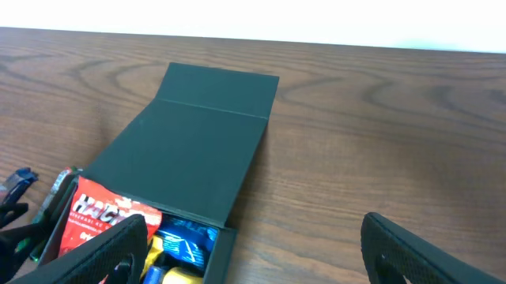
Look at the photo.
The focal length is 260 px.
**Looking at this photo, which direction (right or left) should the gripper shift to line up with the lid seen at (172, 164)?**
Left

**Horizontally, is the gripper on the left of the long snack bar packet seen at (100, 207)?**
No

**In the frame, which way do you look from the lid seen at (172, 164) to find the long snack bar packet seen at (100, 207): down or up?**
Down

